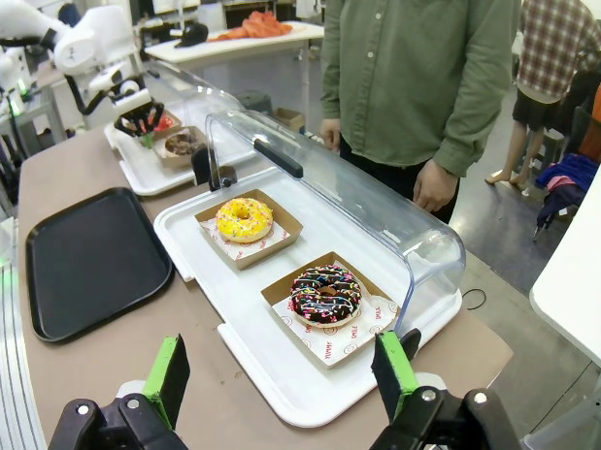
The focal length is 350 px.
Question: Ranking the spot at x=304, y=284 and the spot at x=554, y=170 by distance from the camera, which comes out farther?
Answer: the spot at x=554, y=170

Question: Depth reading at the spot at x=528, y=415?
Answer: ~90.7 cm

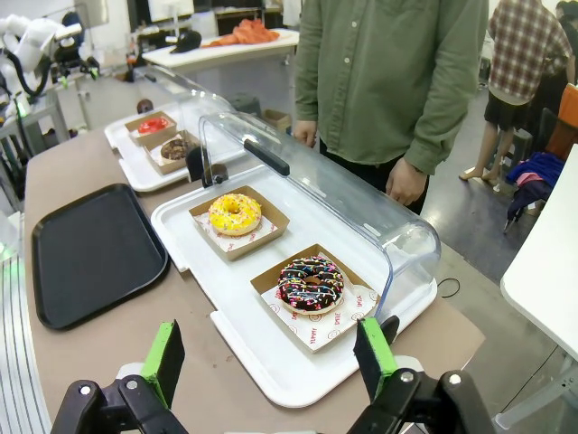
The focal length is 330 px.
Question: Ranking the spot at x=526, y=292 and the spot at x=380, y=96 by distance from the camera, which comes out farther?
Answer: the spot at x=380, y=96

Question: Depth reading at the spot at x=125, y=325?
Answer: ~43.3 cm

